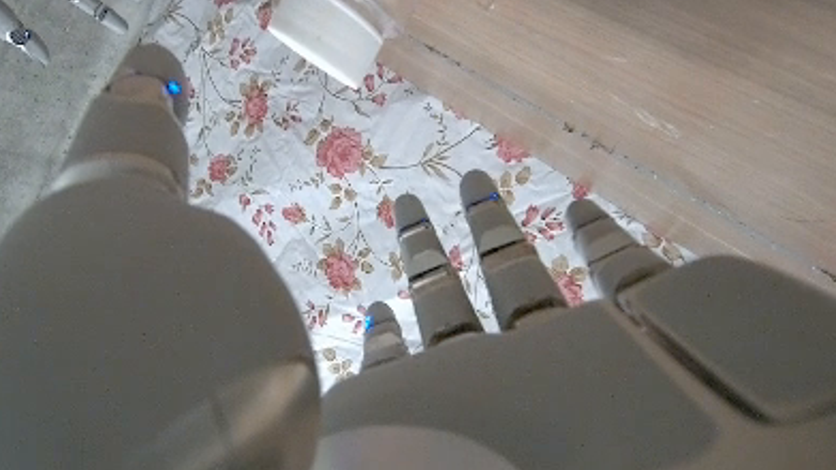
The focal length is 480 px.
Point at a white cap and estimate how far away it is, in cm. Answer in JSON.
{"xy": [315, 24], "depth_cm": 14.9}
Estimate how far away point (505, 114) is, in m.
0.51
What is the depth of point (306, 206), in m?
0.80
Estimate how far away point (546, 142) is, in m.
0.51
